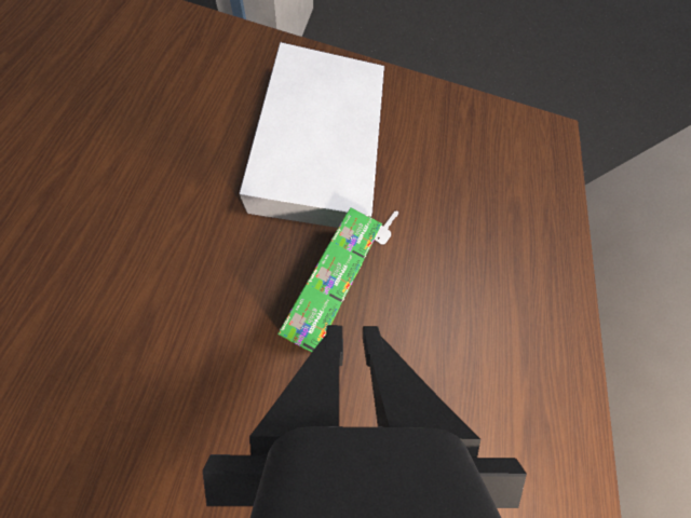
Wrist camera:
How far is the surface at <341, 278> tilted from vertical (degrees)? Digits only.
90
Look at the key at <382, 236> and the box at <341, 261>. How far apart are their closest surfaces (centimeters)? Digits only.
1.2
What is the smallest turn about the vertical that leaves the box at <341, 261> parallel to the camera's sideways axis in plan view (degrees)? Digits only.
63
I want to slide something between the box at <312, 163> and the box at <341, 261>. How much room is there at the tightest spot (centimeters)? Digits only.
0.5
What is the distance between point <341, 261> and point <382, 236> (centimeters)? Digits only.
11.0
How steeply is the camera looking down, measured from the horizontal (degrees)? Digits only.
70
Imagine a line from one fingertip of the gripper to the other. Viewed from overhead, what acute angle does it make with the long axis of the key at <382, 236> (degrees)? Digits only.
56
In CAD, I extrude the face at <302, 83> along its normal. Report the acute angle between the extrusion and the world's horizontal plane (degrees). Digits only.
90
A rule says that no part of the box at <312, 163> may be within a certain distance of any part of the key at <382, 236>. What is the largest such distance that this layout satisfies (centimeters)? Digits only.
1.1
